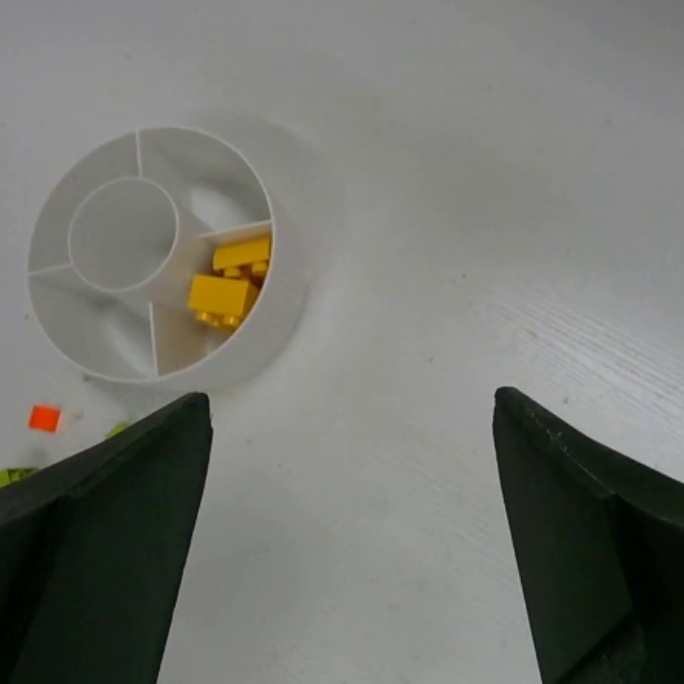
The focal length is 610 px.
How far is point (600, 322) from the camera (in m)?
0.38
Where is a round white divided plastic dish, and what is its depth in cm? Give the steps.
Location: (131, 224)
Edge pixels: (167, 128), (167, 387)
Size in the image = 387 − 128 = 259 px
Real size ≈ 15.1 cm
Depth = focal length × real size / size in the image = 610 × 15.1 / 259 = 35.6 cm
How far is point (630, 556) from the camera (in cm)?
7.0
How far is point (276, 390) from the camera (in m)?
0.41
